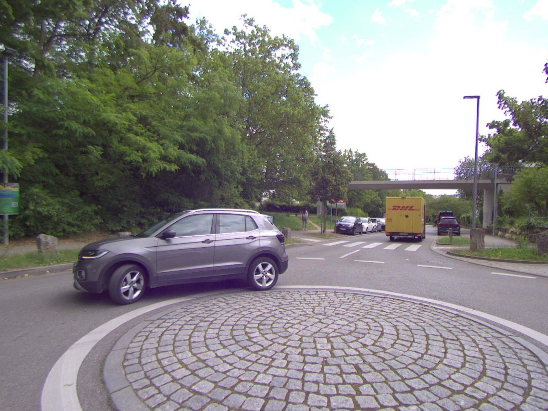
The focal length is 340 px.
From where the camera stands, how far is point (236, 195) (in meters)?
22.5

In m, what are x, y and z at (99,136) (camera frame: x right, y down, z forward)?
(-7.27, -2.76, 14.06)

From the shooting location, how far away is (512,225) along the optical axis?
22.9 m

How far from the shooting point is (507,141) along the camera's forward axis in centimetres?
1514

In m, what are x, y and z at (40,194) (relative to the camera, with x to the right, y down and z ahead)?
(-7.93, -0.36, 11.43)

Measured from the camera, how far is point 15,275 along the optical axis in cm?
766

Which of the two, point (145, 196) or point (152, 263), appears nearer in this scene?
point (152, 263)

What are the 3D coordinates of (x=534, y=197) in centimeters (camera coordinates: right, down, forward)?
(1947, -61, 2528)

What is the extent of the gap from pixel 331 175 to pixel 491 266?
13213mm

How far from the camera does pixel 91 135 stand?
13612 millimetres

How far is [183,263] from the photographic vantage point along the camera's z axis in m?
6.16

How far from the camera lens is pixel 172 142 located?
14.6 m

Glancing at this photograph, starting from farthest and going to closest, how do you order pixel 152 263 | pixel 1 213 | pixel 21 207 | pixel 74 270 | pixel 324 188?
1. pixel 324 188
2. pixel 21 207
3. pixel 1 213
4. pixel 74 270
5. pixel 152 263

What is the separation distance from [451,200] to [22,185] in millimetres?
69956

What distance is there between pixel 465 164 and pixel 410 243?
32.0 meters

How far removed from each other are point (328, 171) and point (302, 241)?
8299 millimetres

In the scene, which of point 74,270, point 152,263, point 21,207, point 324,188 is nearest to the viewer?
point 152,263

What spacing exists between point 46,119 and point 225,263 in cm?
1022

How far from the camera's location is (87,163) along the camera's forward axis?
54.0 ft

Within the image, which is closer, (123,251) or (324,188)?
(123,251)

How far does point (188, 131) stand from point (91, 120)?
3747 millimetres

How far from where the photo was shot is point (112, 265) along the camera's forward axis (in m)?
5.67
